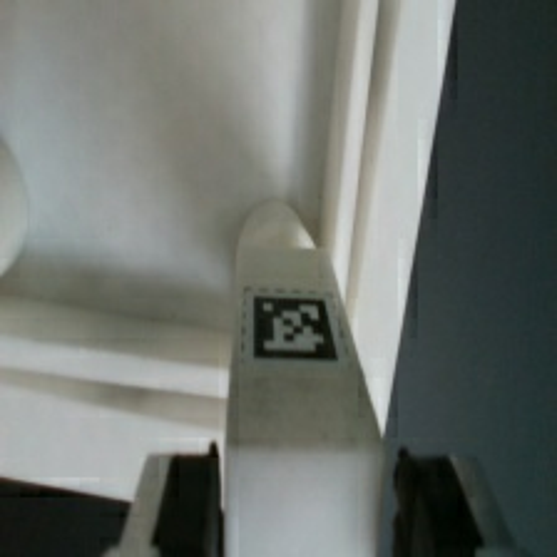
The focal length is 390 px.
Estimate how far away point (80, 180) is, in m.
0.157
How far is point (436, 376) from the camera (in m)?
0.198
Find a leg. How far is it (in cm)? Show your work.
Location: (299, 349)
Edges: (232, 380), (361, 380)
Apparent size = 361 - 232 = 129 px
True size ≈ 2.9 cm
Depth = focal length × true size / apparent size = 390 × 2.9 / 129 = 8.8 cm
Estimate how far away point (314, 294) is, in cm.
11.3
